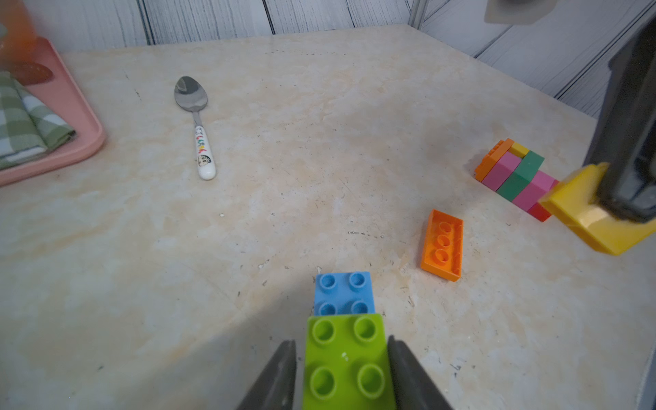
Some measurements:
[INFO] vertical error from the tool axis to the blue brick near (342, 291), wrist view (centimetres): 0.7 up
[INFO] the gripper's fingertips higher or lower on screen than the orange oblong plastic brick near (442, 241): lower
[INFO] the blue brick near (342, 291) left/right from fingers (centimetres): 0.3 to the right
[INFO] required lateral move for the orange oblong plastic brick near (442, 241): right
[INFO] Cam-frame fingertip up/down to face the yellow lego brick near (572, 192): up
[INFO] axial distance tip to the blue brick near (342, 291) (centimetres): 2.3
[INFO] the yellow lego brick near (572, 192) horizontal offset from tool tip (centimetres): 10.0 to the right
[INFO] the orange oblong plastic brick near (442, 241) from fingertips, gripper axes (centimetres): 10.0 to the right / 2.7 down / 12.0 forward
